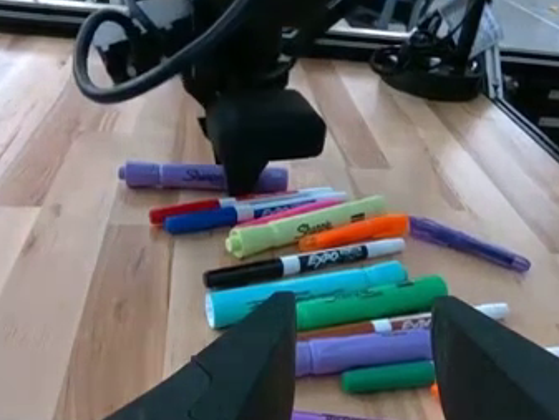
Operator: Can you estimate how far the surface at (x=267, y=176) is from the surface at (x=554, y=417)?
Options: 689 mm | 368 mm
Robot: 368 mm
Operator: How far apart, point to point, are the surface at (x=379, y=371) and the surface at (x=166, y=181)?
Options: 318 mm | 461 mm | 151 mm | 219 mm
Robot: 219 mm
Operator: For this image, determine the depth of the surface at (x=554, y=417).
Options: 59 mm | 564 mm | 126 mm | 266 mm
Robot: 59 mm
Operator: how far is the surface at (x=43, y=90) from the surface at (x=501, y=115) in real life
Options: 743 mm | 500 mm
Robot: 500 mm
Operator: I want the one farther from the camera, the surface at (x=267, y=176) or the surface at (x=501, y=115).
Options: the surface at (x=501, y=115) | the surface at (x=267, y=176)
Robot: the surface at (x=501, y=115)
